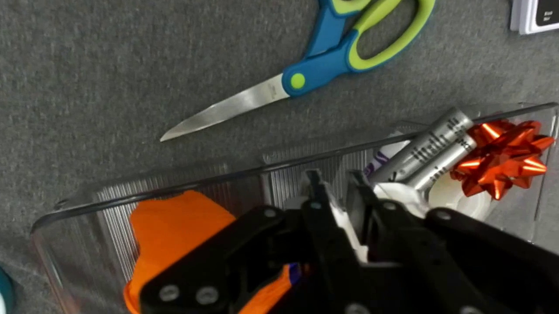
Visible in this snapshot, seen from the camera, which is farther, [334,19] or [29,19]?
[334,19]

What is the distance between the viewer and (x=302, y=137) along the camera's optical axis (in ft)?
0.760

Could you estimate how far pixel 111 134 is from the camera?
190 mm

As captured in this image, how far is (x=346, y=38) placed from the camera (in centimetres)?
21.2

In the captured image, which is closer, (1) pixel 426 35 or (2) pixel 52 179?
(2) pixel 52 179

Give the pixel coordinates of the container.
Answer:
(288, 162)

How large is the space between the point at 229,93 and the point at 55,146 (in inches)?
4.10

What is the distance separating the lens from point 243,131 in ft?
0.708

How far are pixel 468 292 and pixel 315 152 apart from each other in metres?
0.169

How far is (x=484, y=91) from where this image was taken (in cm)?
27.6

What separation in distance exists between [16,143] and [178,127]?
3.37 inches

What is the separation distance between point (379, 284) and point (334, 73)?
0.155 metres

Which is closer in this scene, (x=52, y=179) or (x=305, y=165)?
(x=52, y=179)

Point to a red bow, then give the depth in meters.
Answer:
[502, 157], 0.209 meters

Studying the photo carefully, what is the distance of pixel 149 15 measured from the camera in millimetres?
178

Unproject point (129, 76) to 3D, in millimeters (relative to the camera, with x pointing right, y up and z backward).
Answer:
(-86, 47, -184)

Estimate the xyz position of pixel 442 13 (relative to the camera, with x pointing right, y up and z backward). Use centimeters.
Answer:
(12.1, 10.8, -23.8)

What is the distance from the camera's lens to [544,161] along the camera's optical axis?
1.059 ft

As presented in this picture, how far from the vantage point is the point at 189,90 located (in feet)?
0.644
